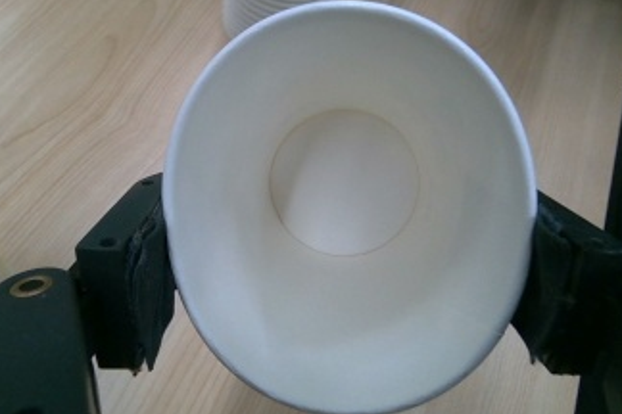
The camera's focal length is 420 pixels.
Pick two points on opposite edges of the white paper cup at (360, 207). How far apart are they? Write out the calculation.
Actual size ≈ 7.2 cm
Edge pixels: (164, 207), (534, 207)
Apparent size = 534 − 164 = 370 px
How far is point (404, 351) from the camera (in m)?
0.086
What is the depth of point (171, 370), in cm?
20.4
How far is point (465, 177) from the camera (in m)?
0.094
